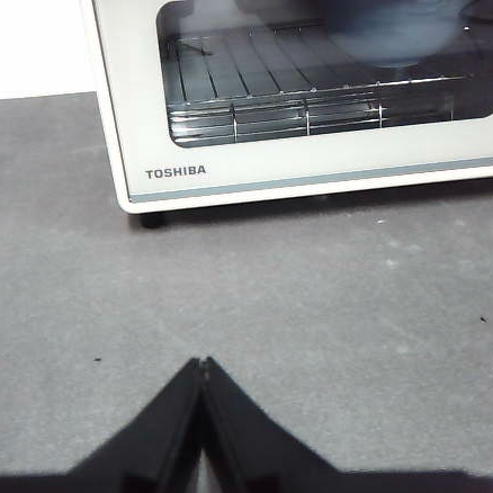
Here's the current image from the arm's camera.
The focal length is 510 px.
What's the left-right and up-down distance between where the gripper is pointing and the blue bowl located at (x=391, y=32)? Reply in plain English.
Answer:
To center the blue bowl located at (x=391, y=32) on the tool axis, the gripper moves 116 millimetres to the right and 98 millimetres up.
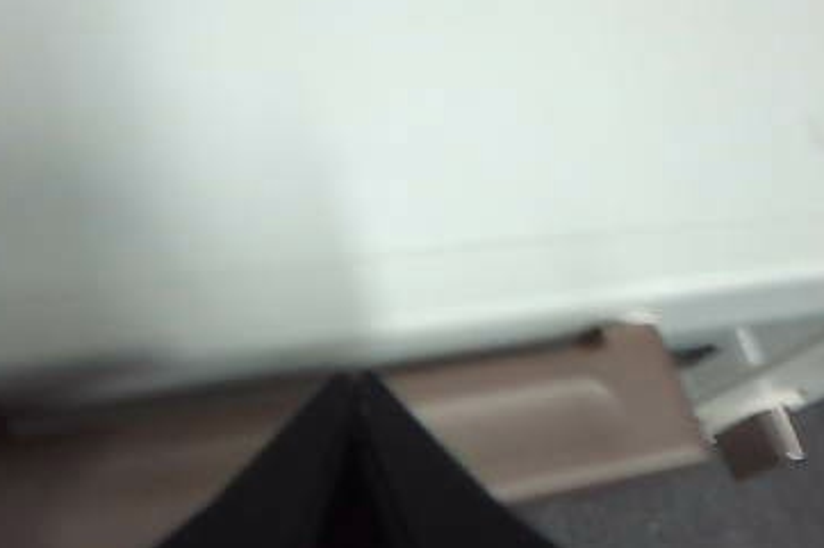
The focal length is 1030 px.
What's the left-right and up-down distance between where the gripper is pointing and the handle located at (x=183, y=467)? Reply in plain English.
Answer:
To center the handle located at (x=183, y=467) on the tool axis, the gripper moves 25 millimetres to the left and 22 millimetres down.
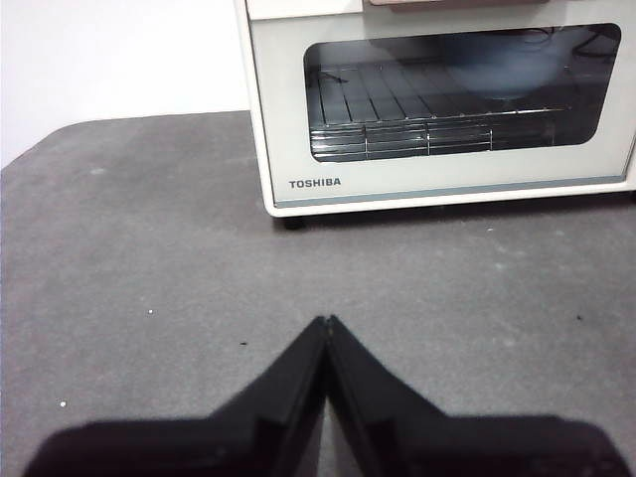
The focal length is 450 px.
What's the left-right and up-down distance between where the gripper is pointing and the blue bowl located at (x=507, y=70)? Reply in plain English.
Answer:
To center the blue bowl located at (x=507, y=70) on the tool axis, the gripper moves 131 millimetres to the right and 72 millimetres up.
